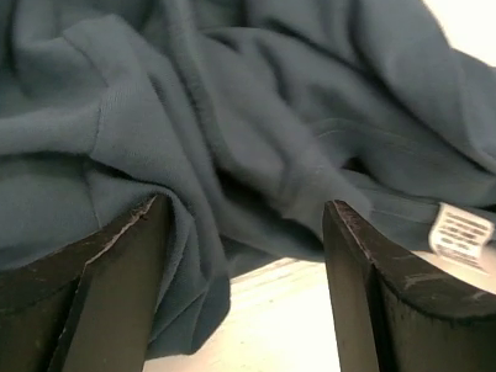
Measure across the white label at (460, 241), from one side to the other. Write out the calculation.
Real size: about 2.4 cm
Edges: (454, 262), (470, 214)
Apparent size = sqrt((470 - 454)^2 + (262 - 214)^2) = 51 px
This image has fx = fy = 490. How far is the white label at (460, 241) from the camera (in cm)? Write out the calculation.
Distance from the camera = focal length * real size / apparent size = 490 * 2.4 / 51 = 23.1 cm
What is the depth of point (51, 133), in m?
0.127
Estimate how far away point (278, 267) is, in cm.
24.1
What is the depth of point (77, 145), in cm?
12.9
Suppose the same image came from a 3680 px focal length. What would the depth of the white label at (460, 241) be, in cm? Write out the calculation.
Distance from the camera = focal length * real size / apparent size = 3680 * 2.4 / 51 = 173.2 cm
